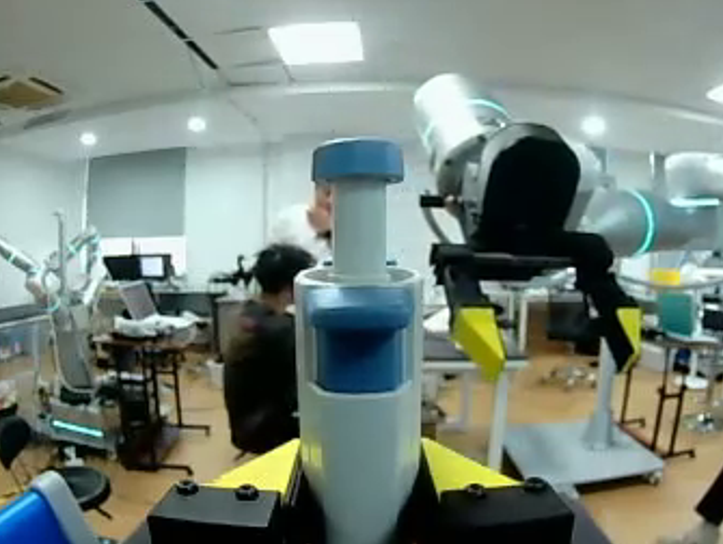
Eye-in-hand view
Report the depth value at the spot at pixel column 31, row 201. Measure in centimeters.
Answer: 450.2 centimeters.
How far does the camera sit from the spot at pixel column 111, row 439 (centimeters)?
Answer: Approximately 217.5 centimeters.
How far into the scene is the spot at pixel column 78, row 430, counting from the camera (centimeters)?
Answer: The spot at pixel column 78, row 430 sits about 213.8 centimeters away.
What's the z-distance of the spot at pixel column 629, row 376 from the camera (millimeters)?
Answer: 2691 millimeters from the camera.
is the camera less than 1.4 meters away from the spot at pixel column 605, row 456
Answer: no
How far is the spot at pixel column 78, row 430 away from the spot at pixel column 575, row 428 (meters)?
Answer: Approximately 2.936 meters.
